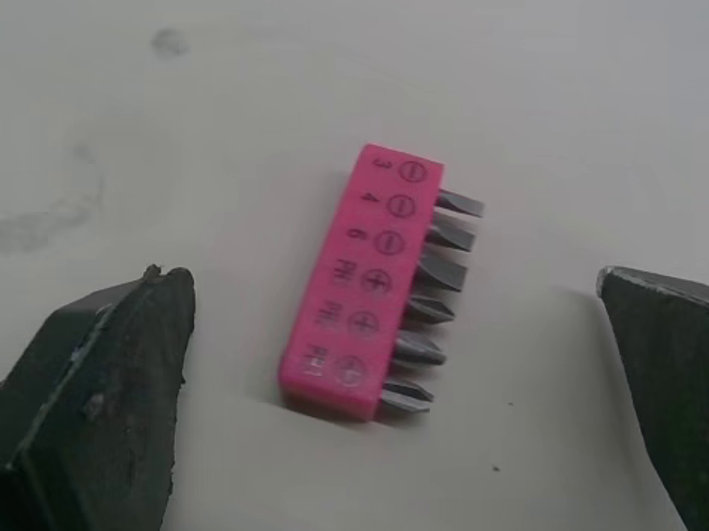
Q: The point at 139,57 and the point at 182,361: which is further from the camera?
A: the point at 139,57
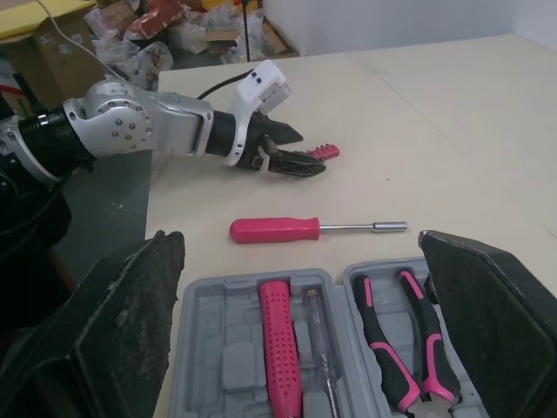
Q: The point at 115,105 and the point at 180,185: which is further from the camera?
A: the point at 180,185
